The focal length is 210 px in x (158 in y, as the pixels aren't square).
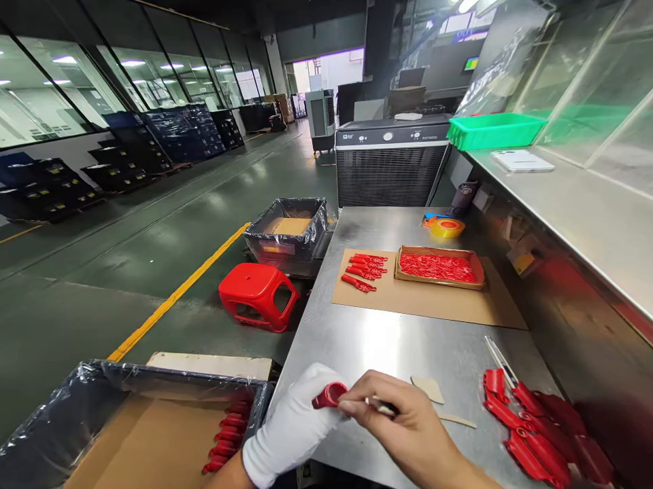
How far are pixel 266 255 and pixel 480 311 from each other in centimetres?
101.9

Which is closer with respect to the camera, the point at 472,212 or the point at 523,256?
the point at 523,256

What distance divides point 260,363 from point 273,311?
0.447 meters

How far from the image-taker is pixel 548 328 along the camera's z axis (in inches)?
21.06

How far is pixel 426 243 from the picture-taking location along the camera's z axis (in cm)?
95.9

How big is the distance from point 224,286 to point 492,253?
1.245 meters

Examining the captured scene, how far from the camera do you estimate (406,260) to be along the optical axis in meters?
0.804

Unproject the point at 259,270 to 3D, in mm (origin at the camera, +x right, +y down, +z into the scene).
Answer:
(-395, 204, 1212)

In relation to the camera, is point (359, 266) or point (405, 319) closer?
point (405, 319)

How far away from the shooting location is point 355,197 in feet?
5.096

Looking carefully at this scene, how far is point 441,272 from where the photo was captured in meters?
0.749

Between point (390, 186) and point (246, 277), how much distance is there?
1.166 metres

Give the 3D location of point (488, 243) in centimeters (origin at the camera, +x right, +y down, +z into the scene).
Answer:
(57.2, -0.4, 83.3)

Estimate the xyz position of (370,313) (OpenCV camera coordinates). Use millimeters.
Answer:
(126, 268, 643)

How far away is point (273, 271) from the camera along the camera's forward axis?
1204 mm

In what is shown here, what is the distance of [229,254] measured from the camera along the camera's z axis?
1984 mm

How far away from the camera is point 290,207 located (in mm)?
1496

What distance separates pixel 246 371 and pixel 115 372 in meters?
0.380

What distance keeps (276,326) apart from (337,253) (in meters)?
0.854

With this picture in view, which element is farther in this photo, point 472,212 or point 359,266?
point 472,212

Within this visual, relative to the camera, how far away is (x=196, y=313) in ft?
5.122
